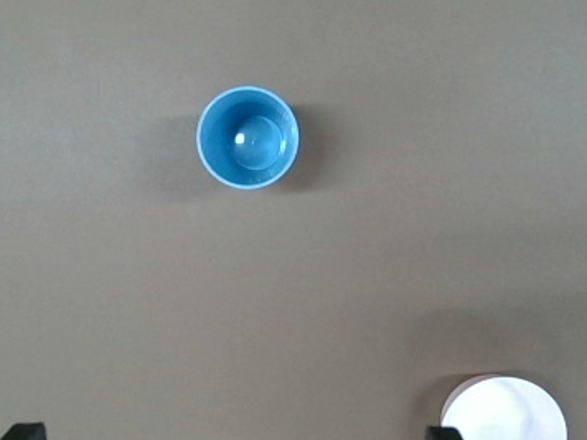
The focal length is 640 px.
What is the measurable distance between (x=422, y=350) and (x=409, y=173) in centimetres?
17.3

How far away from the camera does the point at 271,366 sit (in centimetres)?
62.9

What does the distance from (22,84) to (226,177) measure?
0.24 metres

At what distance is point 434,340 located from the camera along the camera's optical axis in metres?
0.63

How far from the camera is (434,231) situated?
24.33 inches

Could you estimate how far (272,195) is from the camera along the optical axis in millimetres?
616

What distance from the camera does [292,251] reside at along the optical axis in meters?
0.62

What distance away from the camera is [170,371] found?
63.0cm

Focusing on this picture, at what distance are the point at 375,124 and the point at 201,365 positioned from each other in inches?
11.37

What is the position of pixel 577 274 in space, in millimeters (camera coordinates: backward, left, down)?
(-620, -273, 52)

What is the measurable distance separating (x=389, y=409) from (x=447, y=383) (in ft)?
0.20

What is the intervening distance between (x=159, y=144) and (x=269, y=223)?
131mm

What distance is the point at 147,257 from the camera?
2.038ft

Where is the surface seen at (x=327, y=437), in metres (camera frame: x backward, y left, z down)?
(-0.634, -0.033, 0.216)

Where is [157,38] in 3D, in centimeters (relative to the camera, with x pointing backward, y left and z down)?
(-60.5, 13.0, -17.3)

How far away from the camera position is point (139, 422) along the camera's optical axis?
0.63m

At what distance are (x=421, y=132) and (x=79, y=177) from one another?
33.1 cm

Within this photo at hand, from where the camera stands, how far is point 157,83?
0.61 metres
